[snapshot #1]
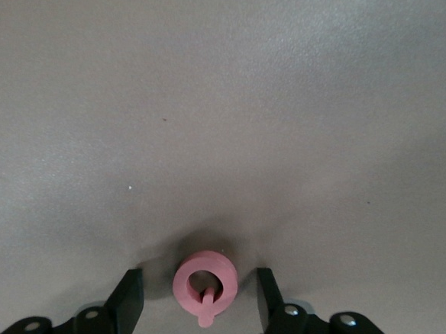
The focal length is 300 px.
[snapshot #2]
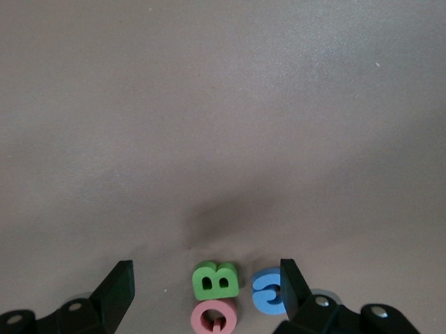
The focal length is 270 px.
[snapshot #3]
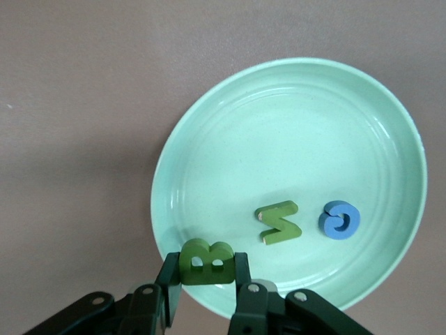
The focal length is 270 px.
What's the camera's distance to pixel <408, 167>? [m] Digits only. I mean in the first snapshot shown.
0.144
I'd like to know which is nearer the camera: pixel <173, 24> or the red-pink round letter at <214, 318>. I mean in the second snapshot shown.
pixel <173, 24>
